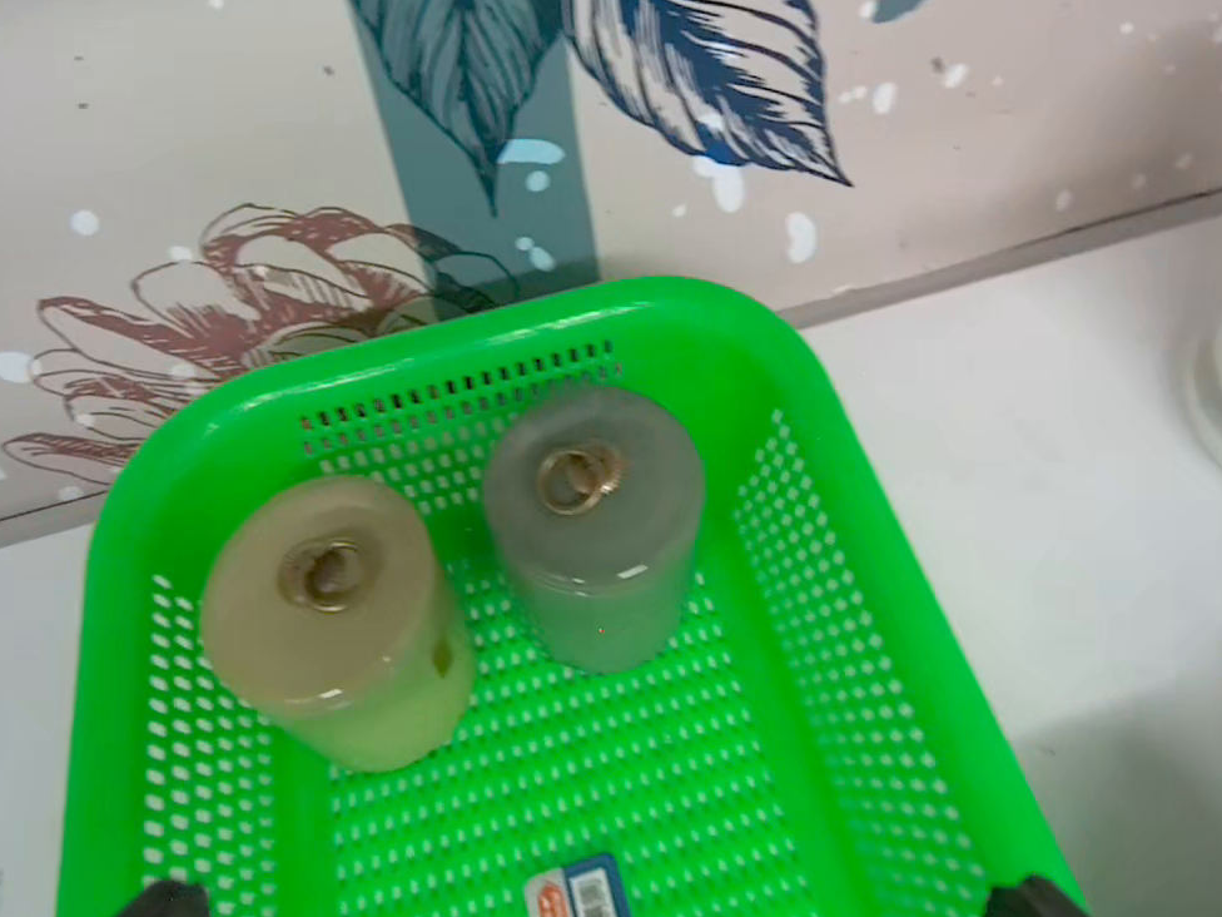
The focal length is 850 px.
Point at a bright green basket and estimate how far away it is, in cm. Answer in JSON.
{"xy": [794, 781], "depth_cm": 32.0}
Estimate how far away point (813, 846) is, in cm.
30.8
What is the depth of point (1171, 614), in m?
0.356
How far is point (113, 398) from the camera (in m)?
0.415
